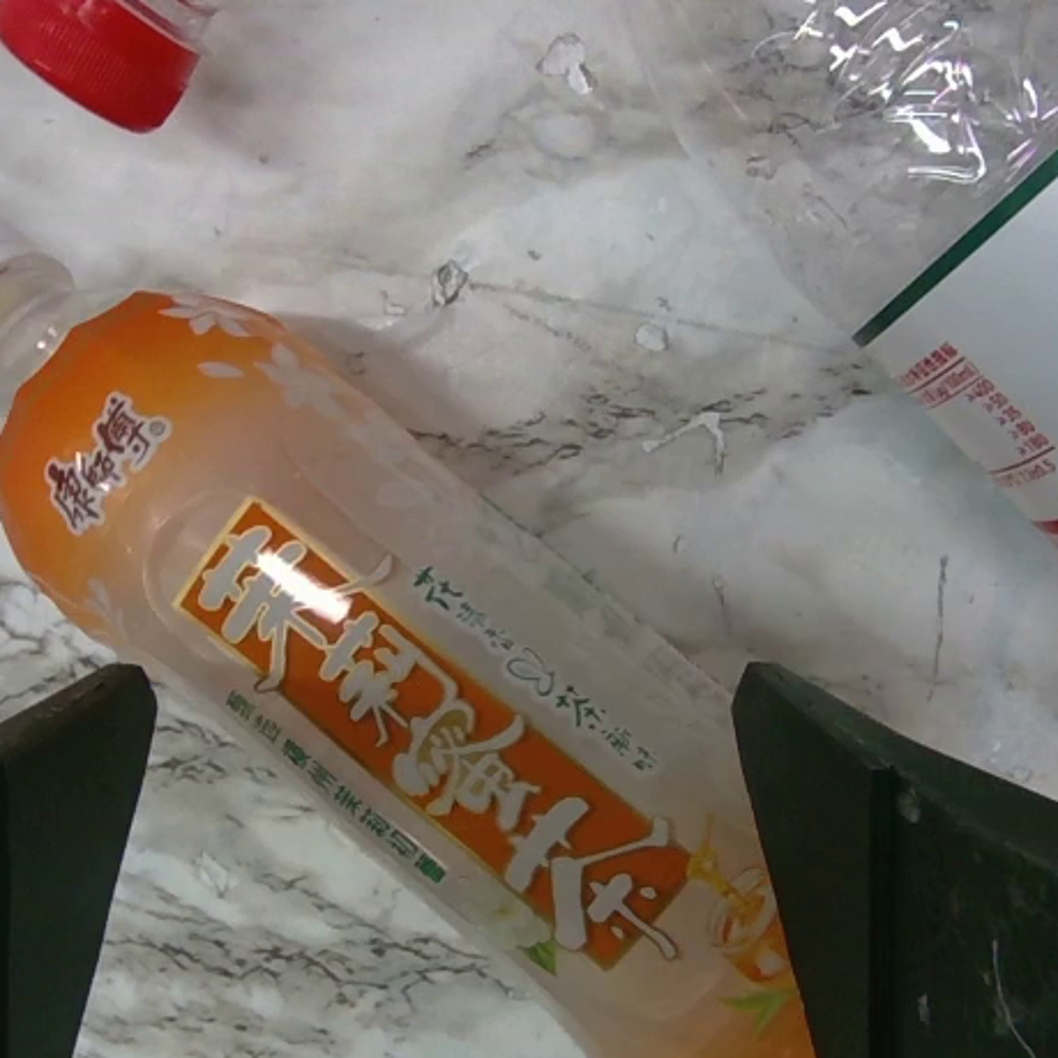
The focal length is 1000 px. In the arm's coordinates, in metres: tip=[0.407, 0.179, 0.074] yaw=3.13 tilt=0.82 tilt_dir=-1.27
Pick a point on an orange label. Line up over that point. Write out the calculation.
Orange label: at (429, 731)
Where the gripper would land: (436, 683)
Gap right in the picture ≈ 0.000 m
Gap up in the picture ≈ -0.006 m
Picture right, in the arm's axes = (cos(yaw), sin(yaw)) = (cos(3.13), sin(3.13)) = (-1.000, 0.012)
Picture up, in the arm's axes = (-sin(yaw), cos(yaw)) = (-0.012, -1.000)
Move = gap right · picture right + gap up · picture up = 0.000 · (-1.000, 0.012) + (-0.006) · (-0.012, -1.000) = (0.000, 0.006) m
Goal = tip + move = (0.407, 0.179) + (0.000, 0.006) = (0.407, 0.185) m
Distance to move = √(0.000² + 0.006²) = 0.006 m
Lined up to begin with (within 0.02 m)? 0.006 < 0.02, so yes
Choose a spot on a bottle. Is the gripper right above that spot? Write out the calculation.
Bottle: at (247, 535)
Where the gripper would land: (436, 683)
Gap right in the picture ≈ -0.026 m
Gap up in the picture ≈ 0.022 m
Picture right, in the arm's axes = (cos(yaw), sin(yaw)) = (cos(3.13), sin(3.13)) = (-1.000, 0.012)
Picture up, in the arm's axes = (-sin(yaw), cos(yaw)) = (-0.012, -1.000)
Move = gap right · picture right + gap up · picture up = -0.026 · (-1.000, 0.012) + 0.022 · (-0.012, -1.000) = (0.026, -0.022) m
Goal = tip + move = (0.407, 0.179) + (0.026, -0.022) = (0.433, 0.157) m
Distance to move = √(0.026² + (-0.022)²) = 0.034 m
Lined up (within 0.02 m)? 0.034 ≥ 0.02, so no
